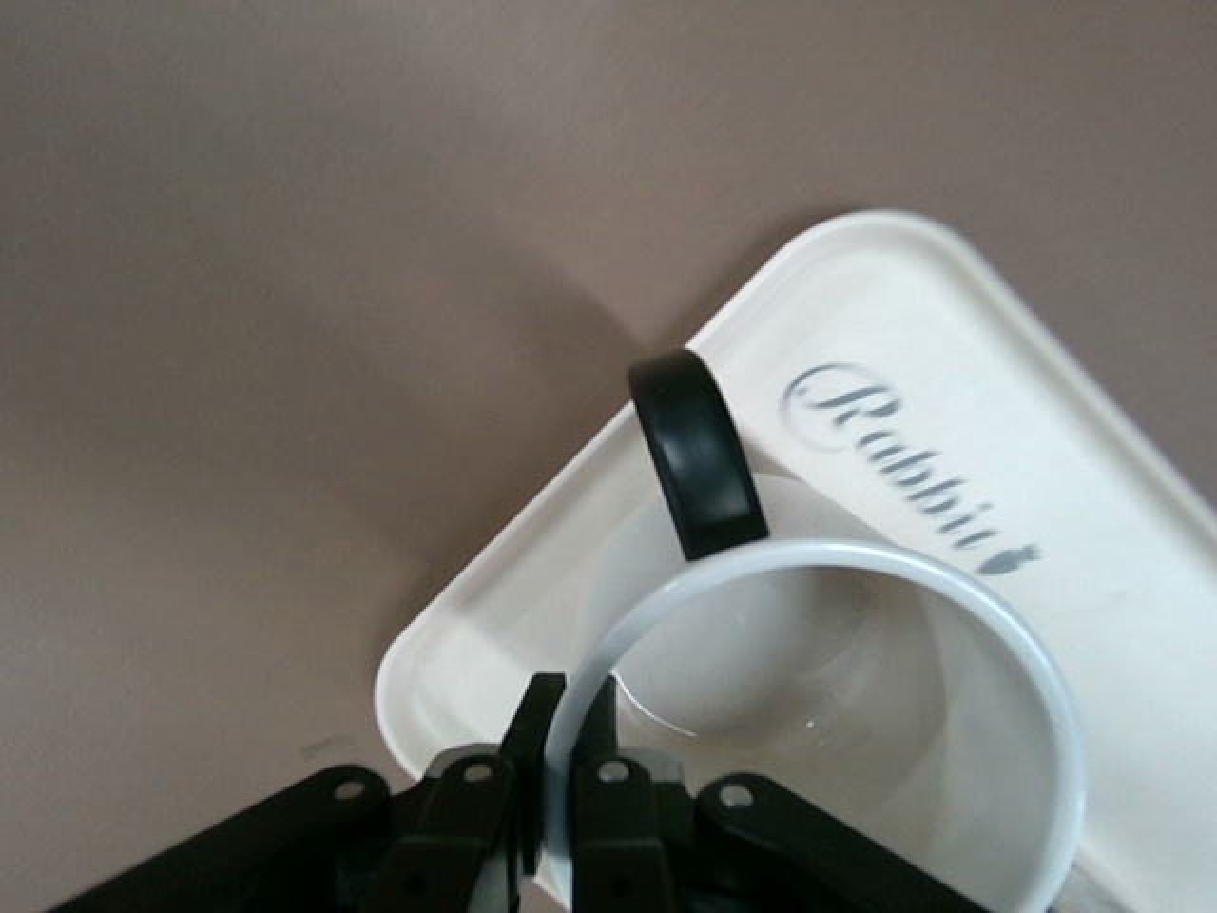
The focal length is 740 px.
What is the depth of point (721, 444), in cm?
12.6
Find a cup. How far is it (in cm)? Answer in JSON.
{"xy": [801, 651], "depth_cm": 20.6}
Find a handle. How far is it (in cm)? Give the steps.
Position in the image: (691, 436)
Edge pixels: (664, 354), (728, 546)
Apparent size = √((728 − 664)² + (546 − 354)²) = 202 px
Real size ≈ 3.6 cm
Distance from the camera = focal length × real size / apparent size = 740 × 3.6 / 202 = 13.2 cm
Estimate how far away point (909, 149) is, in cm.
19.2
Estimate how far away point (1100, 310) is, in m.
0.198
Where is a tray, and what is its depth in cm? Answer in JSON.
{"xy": [888, 379], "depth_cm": 20.1}
